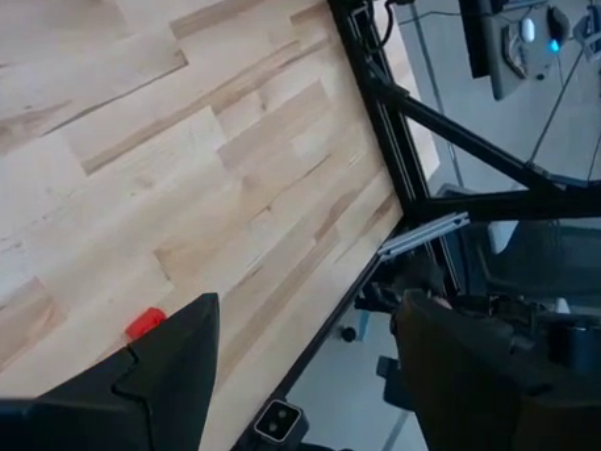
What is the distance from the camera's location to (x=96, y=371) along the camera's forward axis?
0.06m

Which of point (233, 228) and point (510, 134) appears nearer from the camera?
point (233, 228)

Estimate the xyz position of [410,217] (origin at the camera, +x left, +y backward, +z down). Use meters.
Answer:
(-0.186, -0.741, -0.013)

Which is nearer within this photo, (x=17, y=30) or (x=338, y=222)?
(x=17, y=30)

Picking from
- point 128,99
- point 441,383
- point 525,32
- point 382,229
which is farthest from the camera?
point 525,32

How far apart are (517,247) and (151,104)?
1691mm

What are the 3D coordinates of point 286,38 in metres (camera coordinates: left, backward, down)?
(0.019, -0.539, -0.235)

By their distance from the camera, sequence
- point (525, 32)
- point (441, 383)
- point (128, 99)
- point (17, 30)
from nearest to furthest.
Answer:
point (441, 383) < point (17, 30) < point (128, 99) < point (525, 32)

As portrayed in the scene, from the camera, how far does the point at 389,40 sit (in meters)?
0.71

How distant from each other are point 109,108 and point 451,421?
37.2 centimetres

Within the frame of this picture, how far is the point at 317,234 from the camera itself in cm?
57.2

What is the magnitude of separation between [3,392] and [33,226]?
0.12 metres

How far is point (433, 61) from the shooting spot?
267.7 cm

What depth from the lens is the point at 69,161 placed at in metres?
0.34

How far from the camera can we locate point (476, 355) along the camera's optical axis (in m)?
0.07

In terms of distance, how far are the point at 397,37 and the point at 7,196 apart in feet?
2.11

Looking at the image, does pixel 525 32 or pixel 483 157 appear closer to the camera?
pixel 483 157

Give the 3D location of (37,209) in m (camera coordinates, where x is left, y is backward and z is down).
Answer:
(0.205, -0.316, -0.012)

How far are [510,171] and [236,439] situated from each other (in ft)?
1.64

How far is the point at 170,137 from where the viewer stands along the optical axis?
16.10 inches

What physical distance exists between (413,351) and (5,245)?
318 millimetres

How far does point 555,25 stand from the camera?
1292 millimetres

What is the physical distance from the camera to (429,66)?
2.65 m
